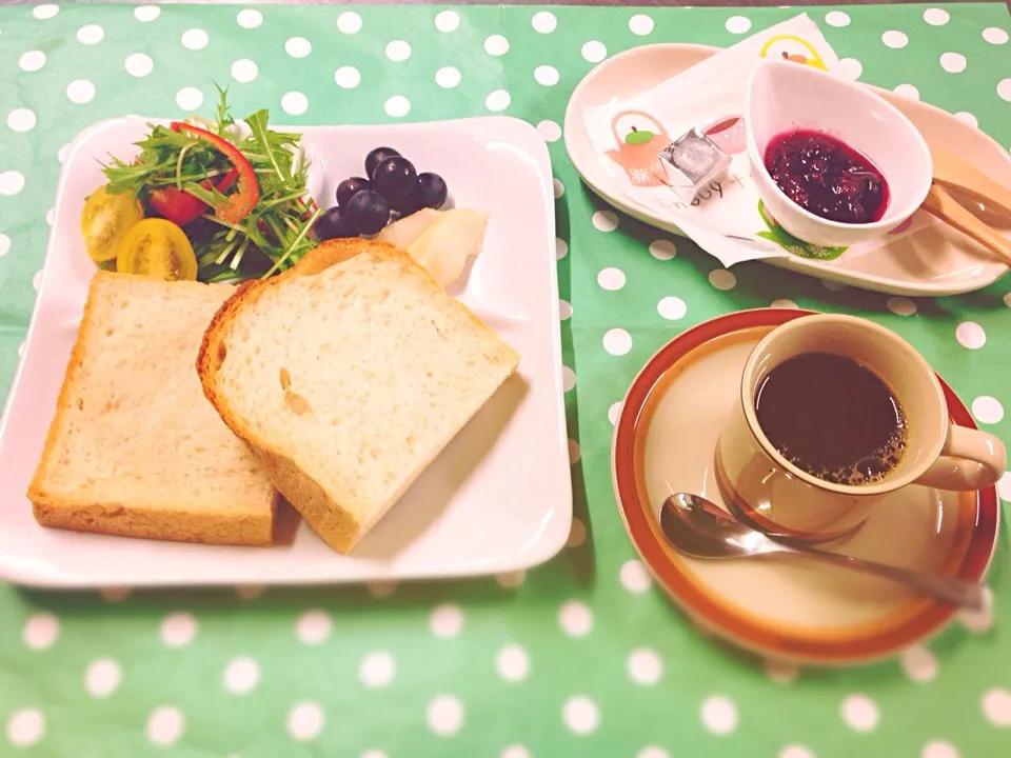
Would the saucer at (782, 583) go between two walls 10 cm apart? no
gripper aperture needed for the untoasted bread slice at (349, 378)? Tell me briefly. 10.5 cm, roughly.
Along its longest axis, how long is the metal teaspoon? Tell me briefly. Approximately 12.5 cm.
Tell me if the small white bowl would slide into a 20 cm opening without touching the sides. yes
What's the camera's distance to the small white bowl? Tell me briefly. Roughly 45.8 cm from the viewpoint.
